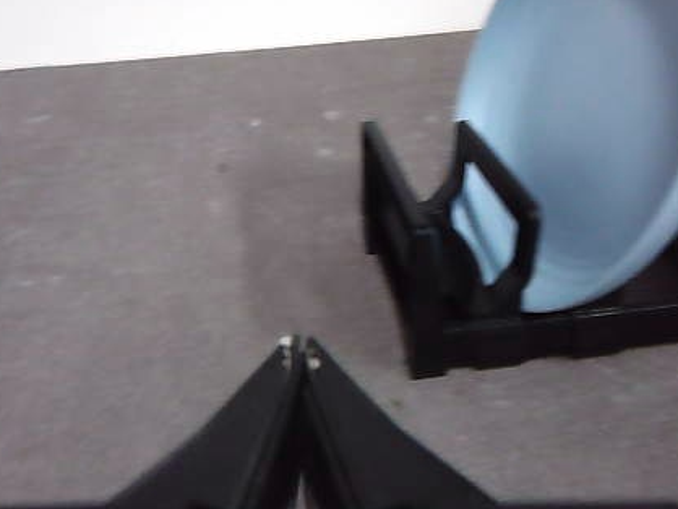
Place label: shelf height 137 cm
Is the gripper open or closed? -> Closed, or nearly so
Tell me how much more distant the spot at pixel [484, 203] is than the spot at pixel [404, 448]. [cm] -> 31.8
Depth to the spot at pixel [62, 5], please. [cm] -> 71.6
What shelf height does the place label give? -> 137 cm
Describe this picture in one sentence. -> A light blue plate stands in a black rack on a speckled grey-brown surface, with the dark tips of a gripper at the bottom edge.
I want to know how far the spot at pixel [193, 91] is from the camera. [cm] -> 66.2
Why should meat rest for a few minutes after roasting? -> Resting helps the meat keep more of its juices when it is cut.
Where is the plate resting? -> In the black rack
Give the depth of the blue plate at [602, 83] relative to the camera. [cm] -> 35.7
